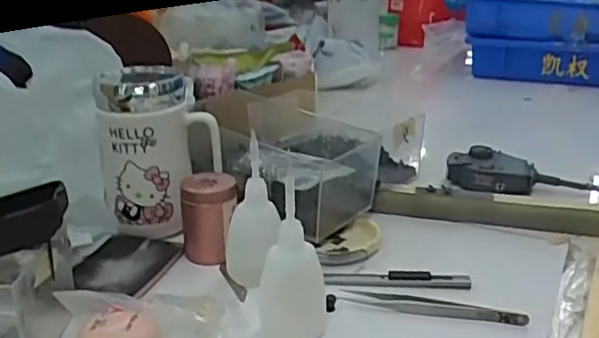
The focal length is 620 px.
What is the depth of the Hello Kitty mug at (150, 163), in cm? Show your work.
Endpoints: (157, 65), (157, 239)
Real span ~ 15.0 cm
Span in the image = 239 - 65 = 174 px
Depth = focal length * real span / span in the image = 620 * 15.0 / 174 = 53.4 cm
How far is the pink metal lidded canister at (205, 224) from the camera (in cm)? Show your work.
Endpoints: (208, 172), (208, 265)
Real span ~ 7.5 cm
Span in the image = 265 - 172 = 93 px
Depth = focal length * real span / span in the image = 620 * 7.5 / 93 = 50.0 cm
